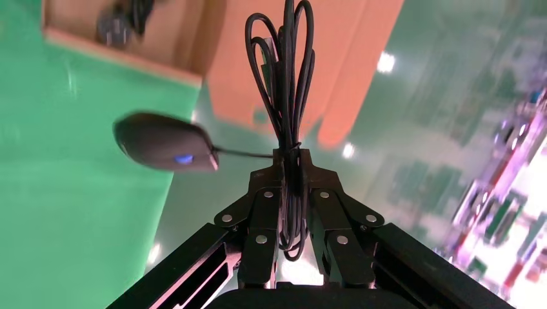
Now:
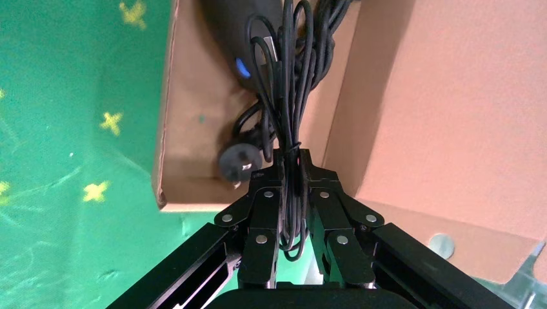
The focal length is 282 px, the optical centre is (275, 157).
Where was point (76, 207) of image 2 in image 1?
out of view
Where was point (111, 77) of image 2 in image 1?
out of view
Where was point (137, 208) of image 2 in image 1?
[40, 57]
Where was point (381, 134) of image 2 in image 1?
[228, 27]
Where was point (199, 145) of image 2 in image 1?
[93, 18]
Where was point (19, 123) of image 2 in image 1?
out of view
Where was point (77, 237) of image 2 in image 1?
out of view
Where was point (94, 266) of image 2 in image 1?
[0, 95]
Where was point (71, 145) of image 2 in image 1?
out of view
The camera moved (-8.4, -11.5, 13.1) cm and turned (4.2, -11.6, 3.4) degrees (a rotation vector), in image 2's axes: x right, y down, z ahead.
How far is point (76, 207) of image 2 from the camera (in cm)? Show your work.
In image 1: out of view, so can't triangulate
Depth ≈ 20.7 cm
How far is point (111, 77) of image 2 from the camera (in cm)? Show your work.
In image 1: out of view, so can't triangulate
Depth ≈ 19.5 cm
